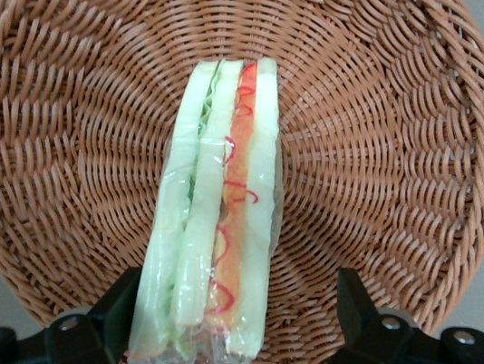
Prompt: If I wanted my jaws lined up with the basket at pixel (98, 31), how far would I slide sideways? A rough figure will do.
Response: Left: 93 mm

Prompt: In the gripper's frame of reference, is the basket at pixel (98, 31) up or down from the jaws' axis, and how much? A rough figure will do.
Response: Up: 123 mm

